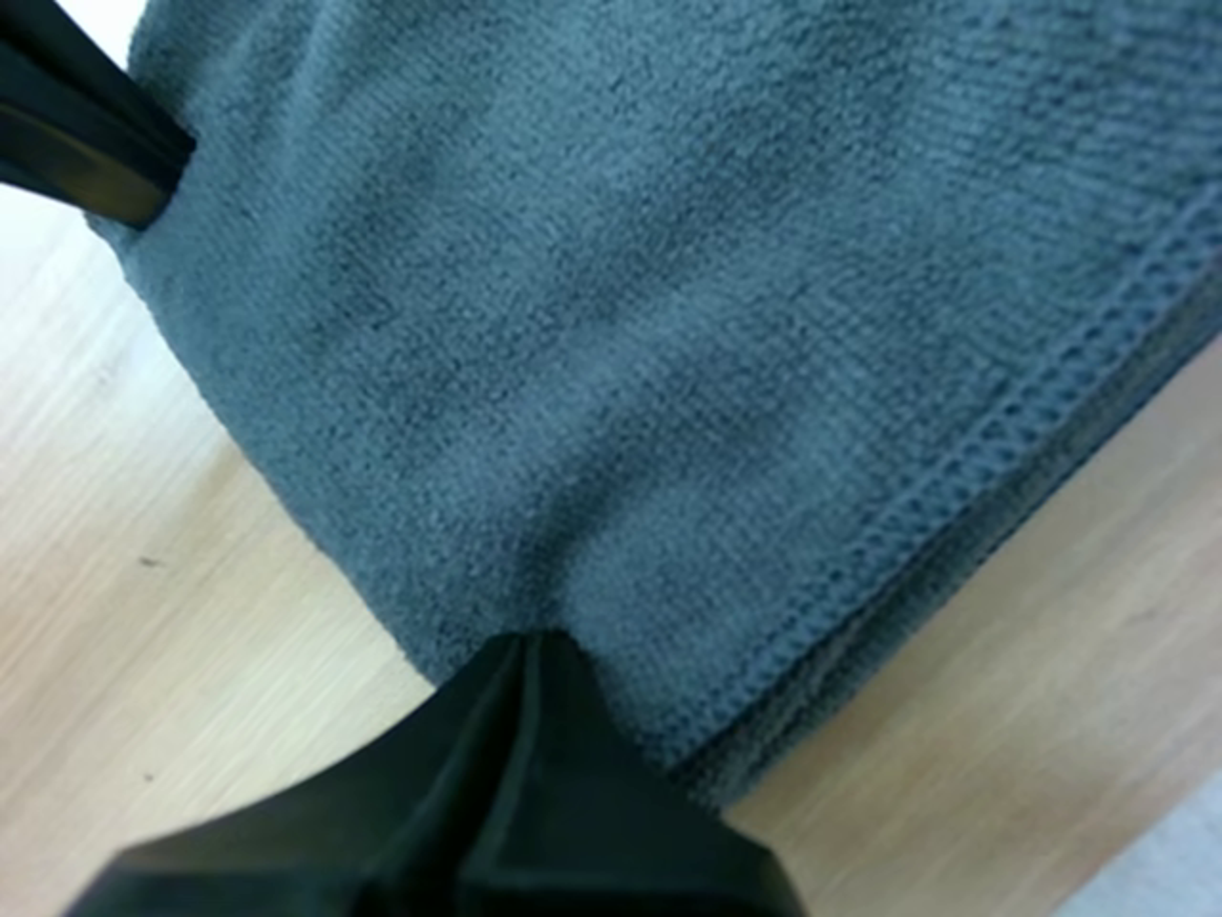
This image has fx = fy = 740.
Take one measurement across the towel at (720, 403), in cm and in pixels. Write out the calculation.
True size ≈ 15.3 cm
Opposite edges: (207, 403), (1144, 403)
Apparent size = 1144 - 207 = 937 px
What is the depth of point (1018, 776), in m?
0.100
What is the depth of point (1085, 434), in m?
0.095
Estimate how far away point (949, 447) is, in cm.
9.3
